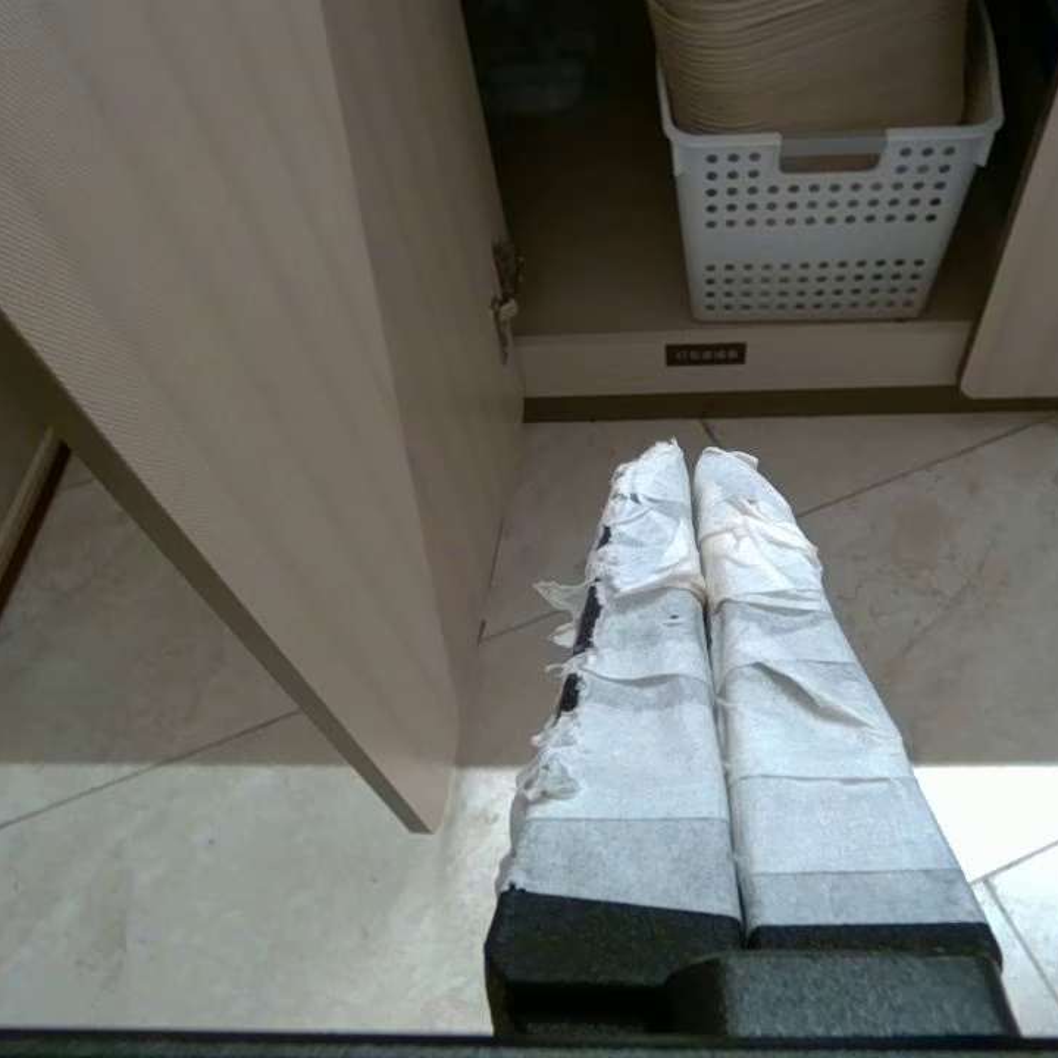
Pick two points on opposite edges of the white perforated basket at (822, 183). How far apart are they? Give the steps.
Physical span ≈ 24.2 cm
Edge pixels: (678, 207), (985, 158)
Span in pixels = √((985 - 678)² + (207 - 158)²) = 311 px
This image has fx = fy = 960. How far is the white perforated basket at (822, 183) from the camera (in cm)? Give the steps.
Distance from the camera = focal length · physical span / span in pixels = 960 · 24.2 / 311 = 74.7 cm
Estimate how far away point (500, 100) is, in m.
1.127
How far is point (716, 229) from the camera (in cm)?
81.6
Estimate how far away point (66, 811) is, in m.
0.769
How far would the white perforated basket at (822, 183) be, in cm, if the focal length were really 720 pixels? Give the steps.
Distance from the camera = focal length · physical span / span in pixels = 720 · 24.2 / 311 = 56.0 cm
